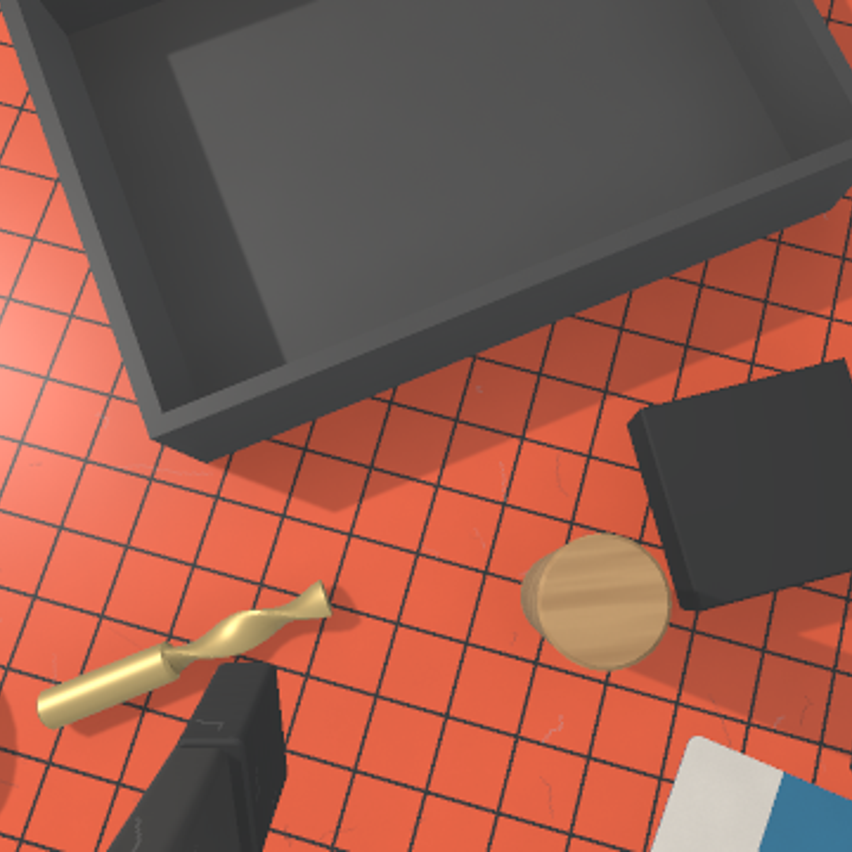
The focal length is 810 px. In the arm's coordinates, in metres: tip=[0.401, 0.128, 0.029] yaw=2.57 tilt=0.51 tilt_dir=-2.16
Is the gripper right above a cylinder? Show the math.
Cylinder: at (599, 602)
Spot straight below the gripper: (527, 649)
Offset right in the picture ≈ 0.010 m
Offset up in the picture ≈ 0.015 m
Picture right, in the arm's axes = (cos(yaw), sin(yaw)) = (cos(2.57), sin(2.57)) = (-0.841, 0.541)
Picture up, in the arm's axes = (-sin(yaw), cos(yaw)) = (-0.541, -0.841)
Move = offset right × picture right + offset up × picture up = 0.010 × (-0.841, 0.541) + 0.015 × (-0.541, -0.841) = (-0.017, -0.007) m
New position = tip + move = (0.401, 0.128) + (-0.017, -0.007) = (0.384, 0.121) m
Length of the move = √((-0.017)² + (-0.007)²) = 0.018 m
Lined up (within 0.02 m)? 0.018 < 0.02, so yes
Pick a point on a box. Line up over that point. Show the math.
Box: at (765, 486)
Spot straight below the gripper: (527, 649)
Offset right in the picture ≈ 0.065 m
Offset up in the picture ≈ 0.044 m
Picture right, in the arm's axes = (cos(yaw), sin(yaw)) = (cos(2.57), sin(2.57)) = (-0.841, 0.541)
Picture up, in the arm's axes = (-sin(yaw), cos(yaw)) = (-0.541, -0.841)
Move = offset right × picture right + offset up × picture up = 0.065 × (-0.841, 0.541) + 0.044 × (-0.541, -0.841) = (-0.078, -0.002) m
New position = tip + move = (0.401, 0.128) + (-0.078, -0.002) = (0.323, 0.126) m
Length of the move = √((-0.078)² + (-0.002)²) = 0.078 m
Lined up to begin with (within 0.02 m)? 0.078 ≥ 0.02, so no
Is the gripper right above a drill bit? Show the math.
Drill bit: at (171, 659)
Spot straight below the gripper: (527, 649)
Offset right in the picture ≈ -0.100 m
Offset up in the picture ≈ -0.001 m
Picture right, in the arm's axes = (cos(yaw), sin(yaw)) = (cos(2.57), sin(2.57)) = (-0.841, 0.541)
Picture up, in the arm's axes = (-sin(yaw), cos(yaw)) = (-0.541, -0.841)
Move = offset right × picture right + offset up × picture up = -0.100 × (-0.841, 0.541) + (-0.001) × (-0.541, -0.841) = (0.085, -0.053) m
New position = tip + move = (0.401, 0.128) + (0.085, -0.053) = (0.486, 0.075) m
Length of the move = √(0.085² + (-0.053)²) = 0.100 m
Lined up (within 0.02 m)? 0.100 ≥ 0.02, so no
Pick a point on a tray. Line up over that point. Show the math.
Tray: at (412, 176)
Spot straight below the gripper: (527, 649)
Offset right in the picture ≈ -0.034 m
Offset up in the picture ≈ 0.148 m
Picture right, in the arm's axes = (cos(yaw), sin(yaw)) = (cos(2.57), sin(2.57)) = (-0.841, 0.541)
Picture up, in the arm's axes = (-sin(yaw), cos(yaw)) = (-0.541, -0.841)
Move = offset right × picture right + offset up × picture up = -0.034 × (-0.841, 0.541) + 0.148 × (-0.541, -0.841) = (-0.051, -0.143) m
New position = tip + move = (0.401, 0.128) + (-0.051, -0.143) = (0.350, -0.015) m
Length of the move = √((-0.051)² + (-0.143)²) = 0.152 m
Lined up to begin with (within 0.02 m)? 0.152 ≥ 0.02, so no
